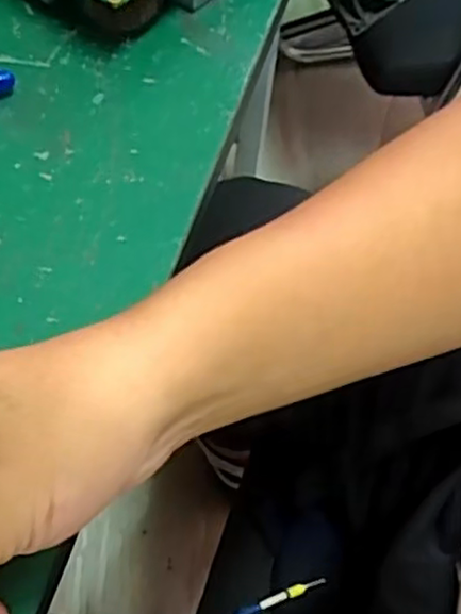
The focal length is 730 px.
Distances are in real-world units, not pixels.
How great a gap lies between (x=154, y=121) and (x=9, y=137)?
72 millimetres

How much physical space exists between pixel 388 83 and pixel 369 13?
0.278 metres

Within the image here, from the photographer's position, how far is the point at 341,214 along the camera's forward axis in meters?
0.267

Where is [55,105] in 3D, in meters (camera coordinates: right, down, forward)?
(-0.089, -0.100, 0.379)

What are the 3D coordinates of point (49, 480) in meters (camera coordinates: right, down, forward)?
(-0.050, 0.048, 0.193)

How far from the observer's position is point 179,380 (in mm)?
220

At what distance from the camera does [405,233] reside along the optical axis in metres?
0.266

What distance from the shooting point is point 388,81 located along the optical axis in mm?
928

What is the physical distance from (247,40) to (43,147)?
0.124 meters

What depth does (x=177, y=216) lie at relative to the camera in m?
0.343

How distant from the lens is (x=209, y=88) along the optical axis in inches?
15.30

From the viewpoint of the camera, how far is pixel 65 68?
39.2cm

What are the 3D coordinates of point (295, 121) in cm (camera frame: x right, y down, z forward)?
(11.8, -34.9, 150.1)

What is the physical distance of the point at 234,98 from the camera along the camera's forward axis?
0.384 m

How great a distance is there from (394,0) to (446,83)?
28.7 cm

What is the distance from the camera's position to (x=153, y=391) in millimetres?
214
